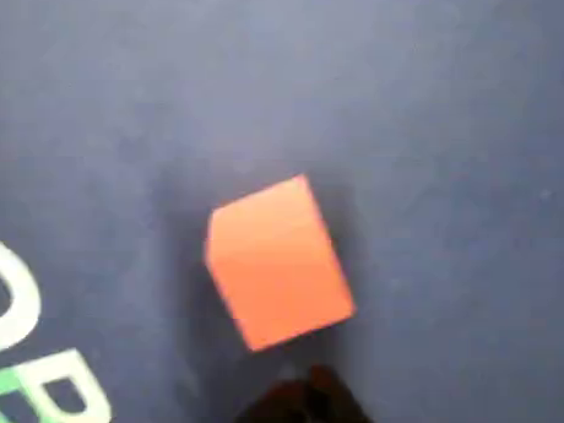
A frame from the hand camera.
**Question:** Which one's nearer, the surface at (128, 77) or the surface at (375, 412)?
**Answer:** The surface at (128, 77)

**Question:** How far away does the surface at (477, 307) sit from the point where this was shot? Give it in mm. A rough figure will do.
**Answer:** About 119 mm

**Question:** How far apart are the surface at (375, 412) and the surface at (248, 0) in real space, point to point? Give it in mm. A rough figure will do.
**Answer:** About 119 mm

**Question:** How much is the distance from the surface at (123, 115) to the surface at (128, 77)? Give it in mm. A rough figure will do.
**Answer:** About 8 mm

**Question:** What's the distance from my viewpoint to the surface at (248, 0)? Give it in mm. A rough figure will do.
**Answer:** About 83 mm

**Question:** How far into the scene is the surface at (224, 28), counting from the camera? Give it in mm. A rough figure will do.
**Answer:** About 85 mm

